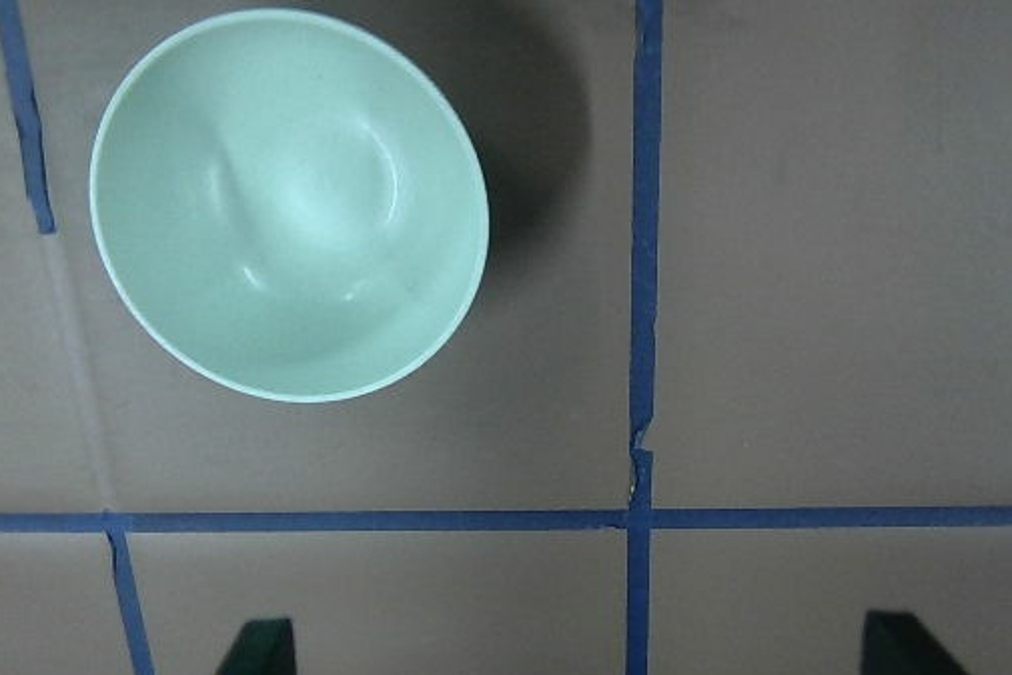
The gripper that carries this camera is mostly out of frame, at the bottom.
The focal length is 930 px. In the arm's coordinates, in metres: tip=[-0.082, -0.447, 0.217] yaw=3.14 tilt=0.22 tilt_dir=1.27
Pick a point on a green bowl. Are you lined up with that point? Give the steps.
Green bowl: at (289, 201)
Going straight down, the gripper lands at: (571, 285)
Error right in the picture ≈ -0.109 m
Error up in the picture ≈ 0.037 m
Picture right, in the arm's axes = (cos(yaw), sin(yaw)) = (cos(3.14), sin(3.14)) = (-1.000, 0.002)
Picture up, in the arm's axes = (-sin(yaw), cos(yaw)) = (-0.002, -1.000)
Move = error right * picture right + error up * picture up = -0.109 * (-1.000, 0.002) + 0.037 * (-0.002, -1.000) = (0.109, -0.037) m
Goal = tip + move = (-0.082, -0.447) + (0.109, -0.037) = (0.027, -0.484) m
Distance to move = sqrt(0.109^2 + (-0.037)^2) = 0.115 m
Lined up (within 0.02 m)? 0.115 >= 0.02, so no
